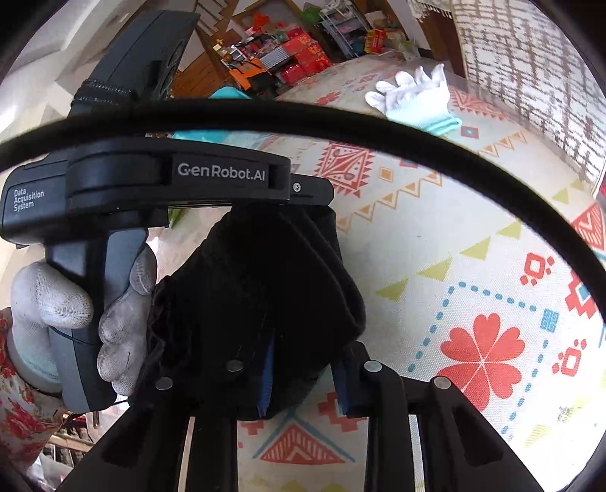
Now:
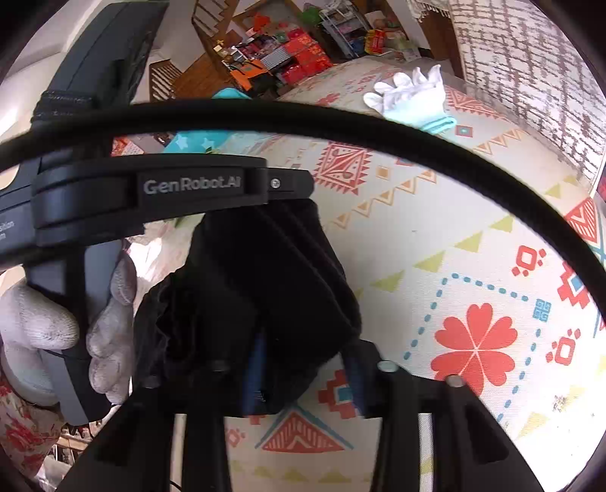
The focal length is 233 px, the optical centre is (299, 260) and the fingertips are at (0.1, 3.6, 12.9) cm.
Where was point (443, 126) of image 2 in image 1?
[448, 127]
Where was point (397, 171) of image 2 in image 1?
[401, 173]
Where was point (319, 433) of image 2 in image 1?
[319, 445]
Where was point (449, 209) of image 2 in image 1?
[455, 214]
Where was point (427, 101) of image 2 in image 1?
[430, 101]
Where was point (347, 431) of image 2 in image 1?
[348, 444]
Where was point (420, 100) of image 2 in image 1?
[423, 100]
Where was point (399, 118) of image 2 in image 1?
[401, 118]
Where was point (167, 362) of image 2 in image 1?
[162, 368]
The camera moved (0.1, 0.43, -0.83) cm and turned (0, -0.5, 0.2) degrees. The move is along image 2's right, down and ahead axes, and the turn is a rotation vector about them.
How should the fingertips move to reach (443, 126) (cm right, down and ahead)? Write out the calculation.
Match in image 1: (448, 127)
Lens distortion: too large to triangulate
Depth by eye ~ 15.7 cm
Right of the camera ~ 13.3 cm
Down from the camera ~ -12.3 cm
From the fingertips = (right, down, depth) - fingertips = (13.3, -12.3, 15.7) - (0.1, 3.6, 12.9) = (13.2, -15.9, 2.8) cm
Would the fingertips close on that exact spot? no
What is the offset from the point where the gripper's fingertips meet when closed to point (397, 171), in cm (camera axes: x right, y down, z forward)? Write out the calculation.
Match in image 1: (401, 173)
Lens distortion: too large to triangulate
Depth by eye ~ 18.1 cm
Right of the camera ~ 8.6 cm
Down from the camera ~ -7.9 cm
From the fingertips = (right, down, depth) - fingertips = (8.6, -7.9, 18.1) - (0.1, 3.6, 12.9) = (8.5, -11.5, 5.2) cm
Would the fingertips close on that exact spot? no
